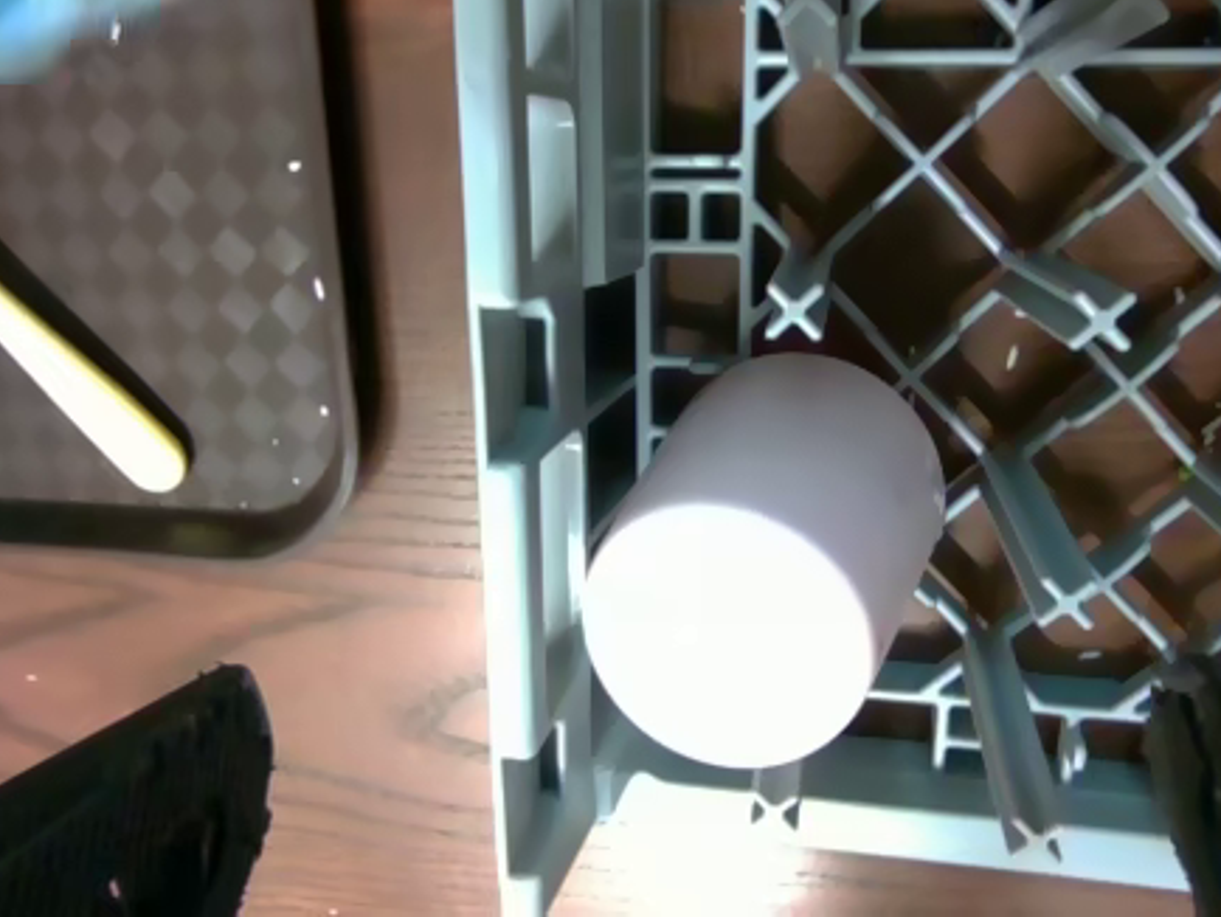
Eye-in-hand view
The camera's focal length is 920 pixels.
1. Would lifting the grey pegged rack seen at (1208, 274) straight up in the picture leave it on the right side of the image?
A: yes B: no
A
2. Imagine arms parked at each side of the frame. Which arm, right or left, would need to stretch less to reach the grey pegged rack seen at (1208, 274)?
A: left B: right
B
